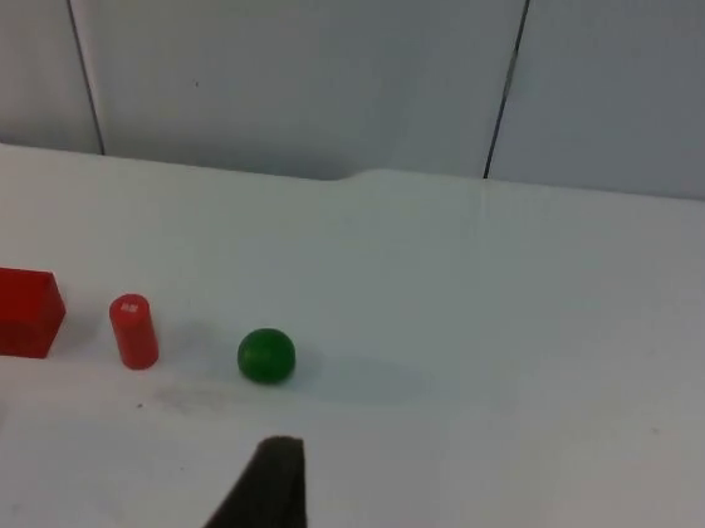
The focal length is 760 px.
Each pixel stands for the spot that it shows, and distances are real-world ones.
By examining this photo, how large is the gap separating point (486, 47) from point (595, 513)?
38.9 cm

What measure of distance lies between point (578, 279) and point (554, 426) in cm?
16.1

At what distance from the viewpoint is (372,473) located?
538 mm

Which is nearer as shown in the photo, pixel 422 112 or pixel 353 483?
pixel 353 483

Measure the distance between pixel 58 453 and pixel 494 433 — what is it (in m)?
0.31

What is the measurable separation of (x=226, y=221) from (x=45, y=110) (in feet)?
0.75

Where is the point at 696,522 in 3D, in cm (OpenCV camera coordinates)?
(23.4, 17.6, 52.6)

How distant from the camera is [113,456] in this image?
53.6 centimetres

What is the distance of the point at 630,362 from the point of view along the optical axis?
0.62 metres

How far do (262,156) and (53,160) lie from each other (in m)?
0.20

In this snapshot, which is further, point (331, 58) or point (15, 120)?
point (15, 120)

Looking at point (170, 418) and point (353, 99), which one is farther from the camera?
point (353, 99)

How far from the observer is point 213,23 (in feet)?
2.23

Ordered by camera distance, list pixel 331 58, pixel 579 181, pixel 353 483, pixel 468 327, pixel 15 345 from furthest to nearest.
pixel 579 181 → pixel 331 58 → pixel 468 327 → pixel 15 345 → pixel 353 483

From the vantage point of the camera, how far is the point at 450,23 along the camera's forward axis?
65.8 cm

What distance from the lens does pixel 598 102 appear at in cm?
70.2

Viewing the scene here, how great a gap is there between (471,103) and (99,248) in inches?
14.21

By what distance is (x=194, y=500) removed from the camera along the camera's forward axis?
1.694 feet

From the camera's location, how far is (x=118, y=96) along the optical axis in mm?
747

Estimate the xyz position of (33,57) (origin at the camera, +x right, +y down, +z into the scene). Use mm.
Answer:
(-300, -195, 726)

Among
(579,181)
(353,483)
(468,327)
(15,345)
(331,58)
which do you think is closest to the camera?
(353,483)

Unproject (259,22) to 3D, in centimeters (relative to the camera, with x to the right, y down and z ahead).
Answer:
(-8.1, -21.1, 67.5)

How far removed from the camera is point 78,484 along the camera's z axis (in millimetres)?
520
